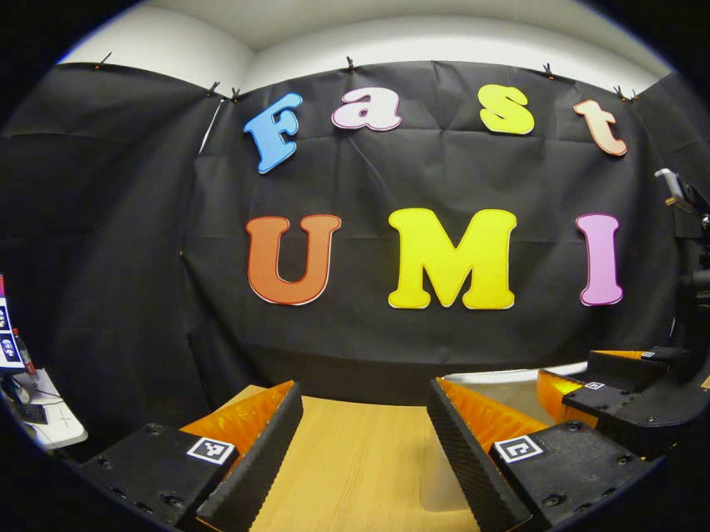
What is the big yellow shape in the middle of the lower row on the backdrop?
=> It is a cutout of the letter M.
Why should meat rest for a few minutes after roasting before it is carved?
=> Resting helps the meat keep more of its juices when it is cut.
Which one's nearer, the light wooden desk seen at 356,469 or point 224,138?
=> the light wooden desk seen at 356,469
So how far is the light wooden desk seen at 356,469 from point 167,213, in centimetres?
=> 105.6 cm
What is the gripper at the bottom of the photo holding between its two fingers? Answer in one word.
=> Nothing
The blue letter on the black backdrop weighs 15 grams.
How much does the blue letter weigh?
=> 15 grams
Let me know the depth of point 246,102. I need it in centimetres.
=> 95.7 cm
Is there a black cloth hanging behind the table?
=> Yes, a black cloth hangs across the wall behind the table.
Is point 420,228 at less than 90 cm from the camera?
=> yes
